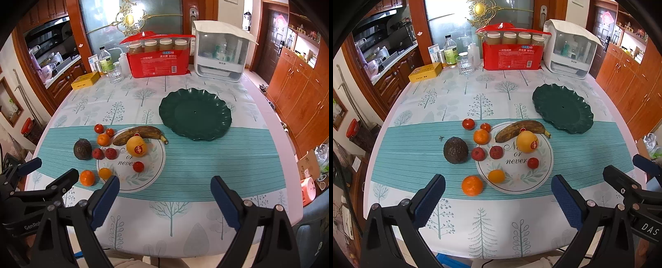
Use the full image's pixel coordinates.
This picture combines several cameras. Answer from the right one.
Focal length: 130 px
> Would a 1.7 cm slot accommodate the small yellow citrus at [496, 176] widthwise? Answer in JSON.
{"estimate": false}
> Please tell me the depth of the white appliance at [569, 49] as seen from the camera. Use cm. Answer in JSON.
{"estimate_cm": 43}
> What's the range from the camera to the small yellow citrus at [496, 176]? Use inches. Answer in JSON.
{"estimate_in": 10}
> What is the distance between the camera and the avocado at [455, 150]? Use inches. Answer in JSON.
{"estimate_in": 10}
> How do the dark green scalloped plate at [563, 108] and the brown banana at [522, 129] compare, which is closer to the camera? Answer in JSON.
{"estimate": "brown banana"}
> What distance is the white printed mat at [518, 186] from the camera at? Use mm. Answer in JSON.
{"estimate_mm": 276}
